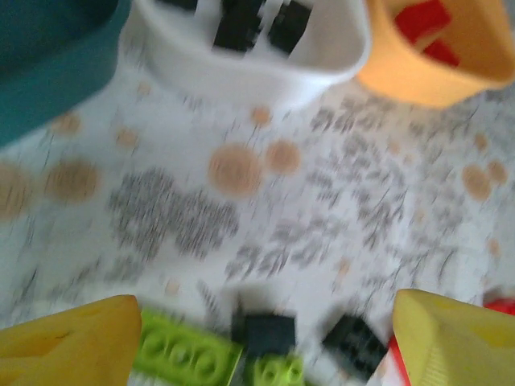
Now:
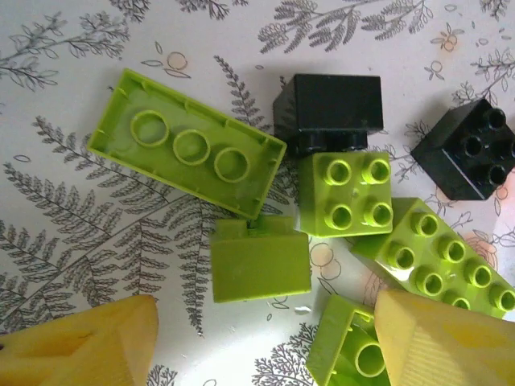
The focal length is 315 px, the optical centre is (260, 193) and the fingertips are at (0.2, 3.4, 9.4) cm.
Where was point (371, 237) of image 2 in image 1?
out of view
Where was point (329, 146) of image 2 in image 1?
[266, 354]
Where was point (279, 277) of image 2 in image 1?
out of view
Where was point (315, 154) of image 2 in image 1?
[256, 361]
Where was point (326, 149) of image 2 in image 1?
[263, 356]
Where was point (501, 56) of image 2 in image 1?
[376, 276]
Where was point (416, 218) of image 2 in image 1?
out of view
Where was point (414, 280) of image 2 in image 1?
out of view
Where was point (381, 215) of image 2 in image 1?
out of view
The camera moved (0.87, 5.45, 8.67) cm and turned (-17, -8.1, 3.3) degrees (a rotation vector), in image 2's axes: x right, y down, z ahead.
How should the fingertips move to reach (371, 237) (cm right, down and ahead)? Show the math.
Match in image 1: out of view, so can't triangulate
Depth by eye ≈ 12.8 cm
Right of the camera = (x - centre x) × depth / focal length = (371 - 260) × 12.8 / 315 = 4.5 cm
Down from the camera = (y - centre y) × depth / focal length = (237 - 193) × 12.8 / 315 = 1.8 cm
From the fingertips = (right, down, depth) - fingertips = (4.5, 1.8, 12.8) - (0.2, 3.4, 9.4) = (4.3, -1.6, 3.4) cm
Is that point where the fingertips would close? no
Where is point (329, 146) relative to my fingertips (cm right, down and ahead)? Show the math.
Match in image 1: (266, 354)
Lens distortion: small
With the camera's turn undone = (266, 354) rotated by (17, 8.1, -3.3) degrees = (314, 248)
Shift in y = 248 - 146 = 102 px
Pixels from centre = 248 - 193 = 55 px
Depth = (focal length × move down - pixels from centre × move ahead) / shift = (315 × 5.45 - 55 × 8.67) / 102 = (1716.75 - 476.85) / 102 = 1239.9 / 102 = 12.2 cm
Right of the camera = (x - centre x) × depth / focal length = (329 - 260) × 12.2 / 315 = 2.7 cm
Down from the camera = (y - centre y) × depth / focal length = (146 - 193) × 12.2 / 315 = -1.8 cm
From the fingertips = (right, down, depth) - fingertips = (2.7, -1.8, 12.2) - (0.2, 3.4, 9.4) = (2.5, -5.2, 2.8) cm
Is that point where the fingertips would close? no
